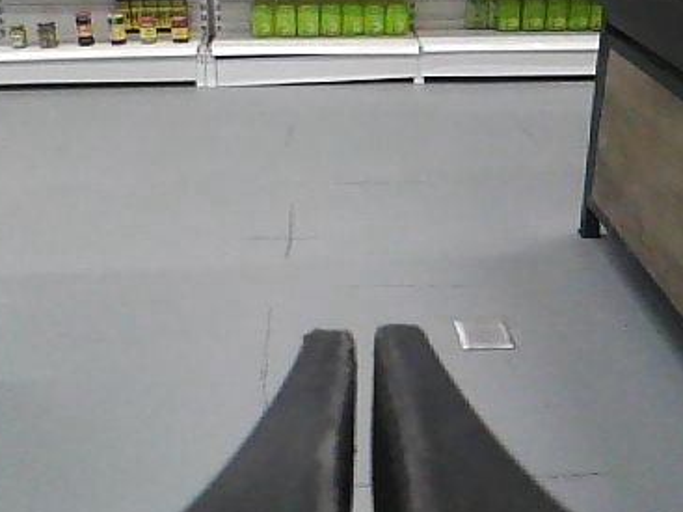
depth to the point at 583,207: 2.44 m
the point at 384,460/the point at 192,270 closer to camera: the point at 384,460
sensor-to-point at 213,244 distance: 2.45 m
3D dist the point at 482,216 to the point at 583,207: 0.29 m
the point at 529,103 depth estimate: 3.57 m
